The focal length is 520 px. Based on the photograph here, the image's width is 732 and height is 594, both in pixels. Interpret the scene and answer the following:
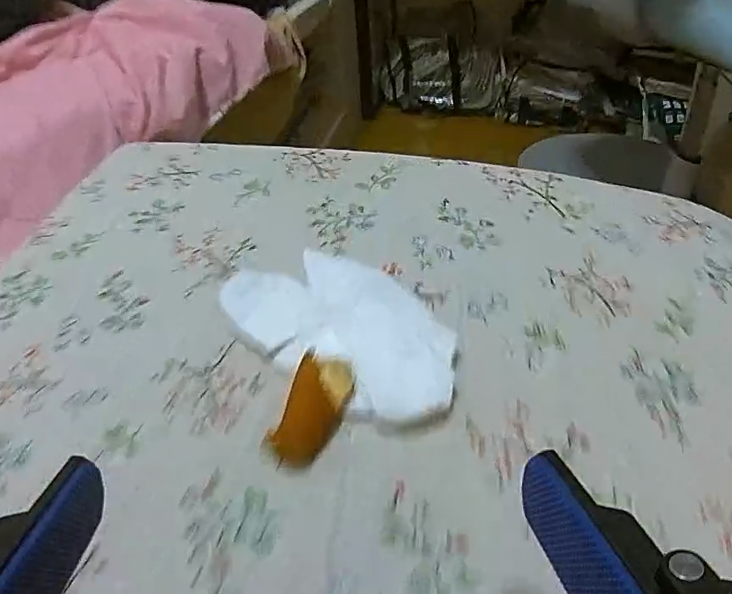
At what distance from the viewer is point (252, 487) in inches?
7.85

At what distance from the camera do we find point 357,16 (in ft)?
3.745

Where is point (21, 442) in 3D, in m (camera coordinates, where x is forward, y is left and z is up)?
(0.208, 0.167, -0.071)

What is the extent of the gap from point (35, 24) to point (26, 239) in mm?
433

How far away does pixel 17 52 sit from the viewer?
48.5cm

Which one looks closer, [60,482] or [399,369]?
[60,482]

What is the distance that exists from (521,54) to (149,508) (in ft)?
4.582

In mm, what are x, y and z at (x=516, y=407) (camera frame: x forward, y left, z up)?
(224, -68, -49)

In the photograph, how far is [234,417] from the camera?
0.734 feet

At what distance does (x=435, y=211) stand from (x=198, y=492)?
0.218m

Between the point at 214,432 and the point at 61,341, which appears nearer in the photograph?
the point at 214,432

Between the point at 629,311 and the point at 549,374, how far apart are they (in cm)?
7.0

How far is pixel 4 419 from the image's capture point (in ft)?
0.711

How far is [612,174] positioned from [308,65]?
66.6cm

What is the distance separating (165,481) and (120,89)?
426mm

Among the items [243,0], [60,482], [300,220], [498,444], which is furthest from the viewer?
[243,0]

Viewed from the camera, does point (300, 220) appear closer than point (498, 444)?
No

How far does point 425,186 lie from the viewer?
0.346m

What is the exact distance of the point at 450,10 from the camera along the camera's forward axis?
1376 millimetres

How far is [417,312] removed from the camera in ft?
0.830

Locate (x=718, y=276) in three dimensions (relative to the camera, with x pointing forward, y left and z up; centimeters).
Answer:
(27.8, -22.6, 1.5)

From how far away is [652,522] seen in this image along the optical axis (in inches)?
7.01

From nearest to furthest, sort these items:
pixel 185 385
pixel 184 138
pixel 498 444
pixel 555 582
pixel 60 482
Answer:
pixel 60 482, pixel 555 582, pixel 498 444, pixel 185 385, pixel 184 138
